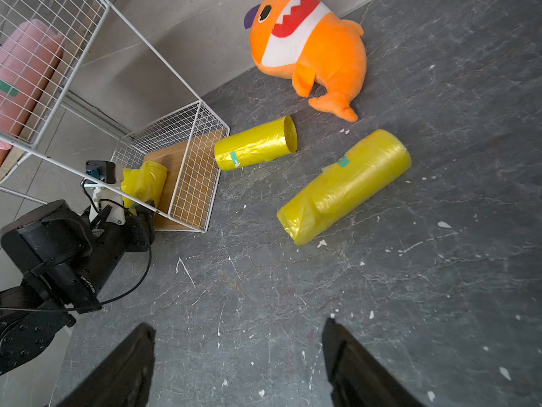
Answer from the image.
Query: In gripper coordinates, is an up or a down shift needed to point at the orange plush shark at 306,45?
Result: Up
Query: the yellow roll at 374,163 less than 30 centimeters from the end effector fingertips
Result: Yes
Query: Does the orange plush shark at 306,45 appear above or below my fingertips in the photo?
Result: Above
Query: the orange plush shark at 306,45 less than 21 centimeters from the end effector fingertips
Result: No
